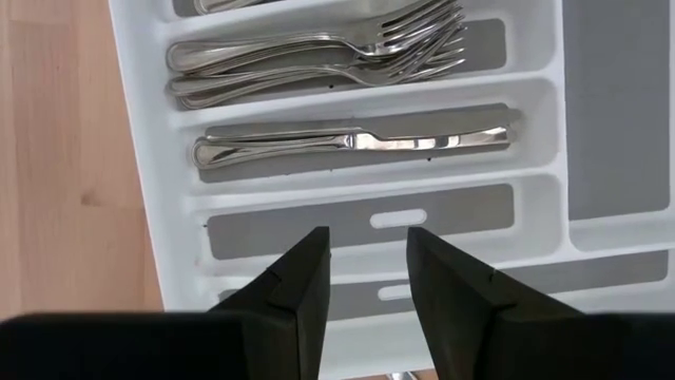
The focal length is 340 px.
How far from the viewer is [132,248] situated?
26.3 cm

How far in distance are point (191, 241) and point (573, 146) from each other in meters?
0.29

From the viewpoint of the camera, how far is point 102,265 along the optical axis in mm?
263

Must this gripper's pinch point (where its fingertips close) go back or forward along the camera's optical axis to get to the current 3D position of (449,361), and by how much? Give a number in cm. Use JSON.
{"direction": "back", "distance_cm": 3.3}

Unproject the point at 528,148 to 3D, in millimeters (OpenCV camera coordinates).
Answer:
(133, -30, 237)

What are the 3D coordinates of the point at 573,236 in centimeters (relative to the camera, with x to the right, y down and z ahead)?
(16.9, 3.2, 24.3)

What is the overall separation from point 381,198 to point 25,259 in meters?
0.28

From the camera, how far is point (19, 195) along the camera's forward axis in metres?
0.26

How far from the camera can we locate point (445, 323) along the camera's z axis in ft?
0.26

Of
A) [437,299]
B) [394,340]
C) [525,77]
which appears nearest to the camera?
[437,299]

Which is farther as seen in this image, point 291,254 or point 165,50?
point 165,50

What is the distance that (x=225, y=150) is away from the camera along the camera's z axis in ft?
0.82

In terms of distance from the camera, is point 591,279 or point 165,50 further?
point 591,279

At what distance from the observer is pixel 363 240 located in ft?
0.86

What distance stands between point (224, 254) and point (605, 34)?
1.072ft

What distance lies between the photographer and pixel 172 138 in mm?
235

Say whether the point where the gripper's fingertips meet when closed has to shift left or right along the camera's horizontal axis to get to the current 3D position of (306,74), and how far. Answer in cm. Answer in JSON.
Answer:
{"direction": "left", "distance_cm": 3.1}

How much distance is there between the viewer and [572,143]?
25.7 cm

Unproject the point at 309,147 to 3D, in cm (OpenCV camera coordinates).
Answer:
(-2.0, -3.2, 25.0)

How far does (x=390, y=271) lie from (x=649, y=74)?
24.1 centimetres

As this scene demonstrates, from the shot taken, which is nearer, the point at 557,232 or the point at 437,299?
the point at 437,299

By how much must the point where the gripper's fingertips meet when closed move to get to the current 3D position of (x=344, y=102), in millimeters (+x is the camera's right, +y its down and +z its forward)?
(-6, -77, 116)

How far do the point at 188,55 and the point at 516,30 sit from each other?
23.0 cm

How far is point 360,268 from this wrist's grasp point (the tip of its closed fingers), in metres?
0.16

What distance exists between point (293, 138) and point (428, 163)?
101mm

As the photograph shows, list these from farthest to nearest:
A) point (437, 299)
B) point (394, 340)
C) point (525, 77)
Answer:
point (394, 340) → point (525, 77) → point (437, 299)

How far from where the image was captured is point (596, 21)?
0.25 m
